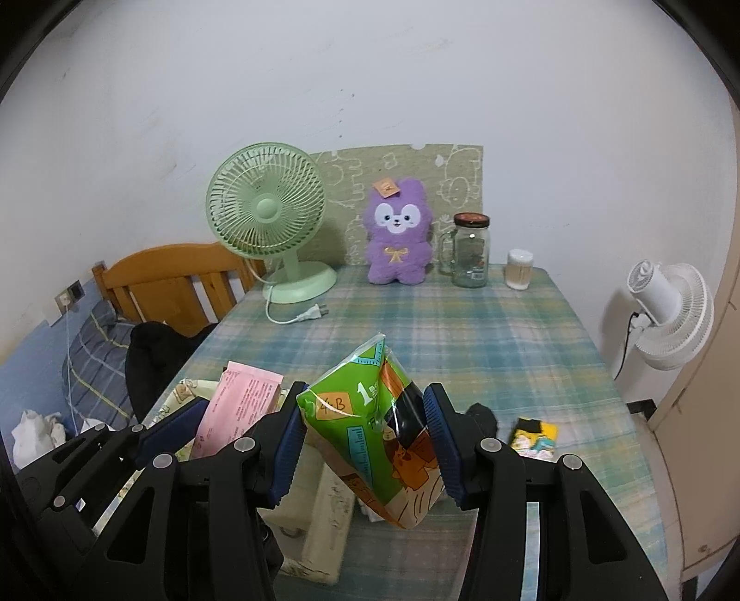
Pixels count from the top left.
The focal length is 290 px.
Input: Can you estimate how wide the purple plush located at 397,222 actually is, in inches? Just the number.
Output: 4.9
Input: I need to know which is nearer the camera, the green desk fan located at 266,201 or the purple plush located at 397,222.
Output: green desk fan
